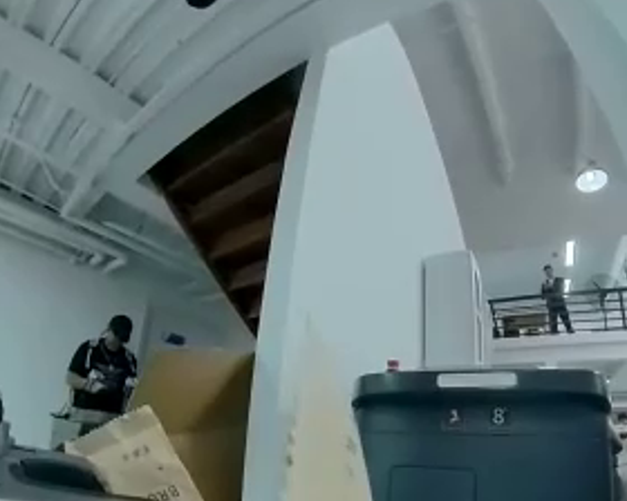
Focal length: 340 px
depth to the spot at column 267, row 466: 0.65 m
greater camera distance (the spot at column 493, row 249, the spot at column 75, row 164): the spot at column 493, row 249
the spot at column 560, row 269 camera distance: 5.07 m
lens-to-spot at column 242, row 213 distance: 2.34 m
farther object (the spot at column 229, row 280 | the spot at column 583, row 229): the spot at column 583, row 229
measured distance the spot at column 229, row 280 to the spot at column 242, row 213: 0.57 m
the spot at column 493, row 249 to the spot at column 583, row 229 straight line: 1.54 m
